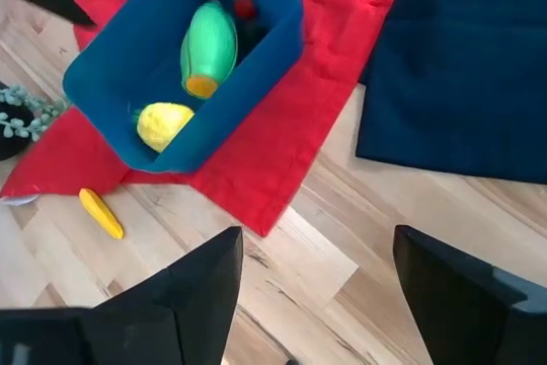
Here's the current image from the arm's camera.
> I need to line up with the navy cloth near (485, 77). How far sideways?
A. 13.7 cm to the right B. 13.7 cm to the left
A
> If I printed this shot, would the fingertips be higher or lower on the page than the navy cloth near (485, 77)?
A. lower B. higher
A
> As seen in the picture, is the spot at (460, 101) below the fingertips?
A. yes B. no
B
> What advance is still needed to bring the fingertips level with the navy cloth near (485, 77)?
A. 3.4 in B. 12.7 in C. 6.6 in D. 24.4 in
C
